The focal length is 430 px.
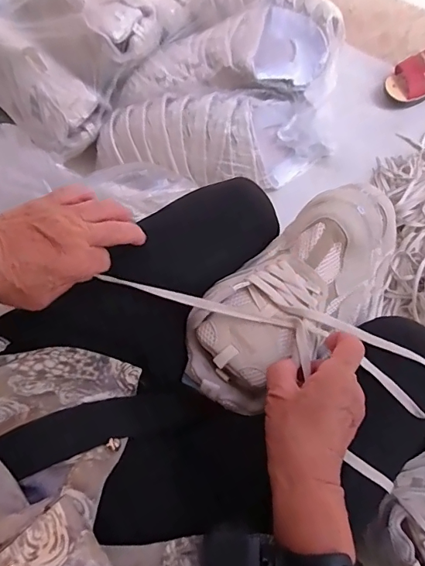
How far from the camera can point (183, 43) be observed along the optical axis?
0.890 m

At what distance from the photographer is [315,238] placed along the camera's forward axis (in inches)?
15.54

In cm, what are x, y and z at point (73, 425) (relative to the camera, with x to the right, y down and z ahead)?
(-8.9, 9.3, 28.6)

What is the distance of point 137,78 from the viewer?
34.07 inches

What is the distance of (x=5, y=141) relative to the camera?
0.776 metres

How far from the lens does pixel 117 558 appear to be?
0.786 ft

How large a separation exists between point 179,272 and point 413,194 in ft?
1.905

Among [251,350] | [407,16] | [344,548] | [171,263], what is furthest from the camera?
[407,16]

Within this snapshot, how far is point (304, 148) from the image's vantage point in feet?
2.862

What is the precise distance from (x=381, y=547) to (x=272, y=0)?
0.951 m

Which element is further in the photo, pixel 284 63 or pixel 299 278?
pixel 284 63

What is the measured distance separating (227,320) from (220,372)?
0.051 m

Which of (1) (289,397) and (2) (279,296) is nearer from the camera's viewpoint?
(1) (289,397)

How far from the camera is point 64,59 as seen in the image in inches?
33.79

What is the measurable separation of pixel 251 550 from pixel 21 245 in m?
0.252

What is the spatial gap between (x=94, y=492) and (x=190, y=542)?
0.071m

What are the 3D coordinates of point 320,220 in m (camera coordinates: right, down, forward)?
(0.102, -0.057, 0.399)

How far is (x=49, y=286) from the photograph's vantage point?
1.081 ft

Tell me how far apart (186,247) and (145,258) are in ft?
0.134

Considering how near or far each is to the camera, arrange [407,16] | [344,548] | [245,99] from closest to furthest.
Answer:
1. [344,548]
2. [245,99]
3. [407,16]

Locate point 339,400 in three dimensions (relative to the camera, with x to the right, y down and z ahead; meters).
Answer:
(0.088, 0.081, 0.290)

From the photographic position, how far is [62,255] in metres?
0.328

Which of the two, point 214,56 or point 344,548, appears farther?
point 214,56
